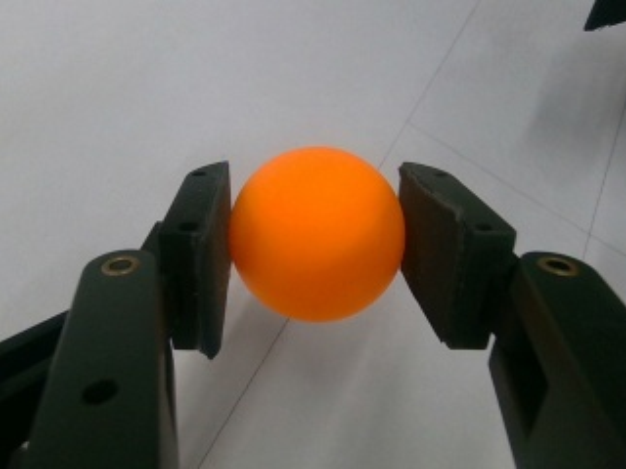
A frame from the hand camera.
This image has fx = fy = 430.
| the surface at (x=30, y=28) camera range | 0.164 m. |
| the surface at (x=560, y=169) observed depth | 0.203 m. |
| viewer distance to the surface at (x=331, y=184) | 0.080 m. |
| the surface at (x=362, y=153) camera distance | 0.179 m. |
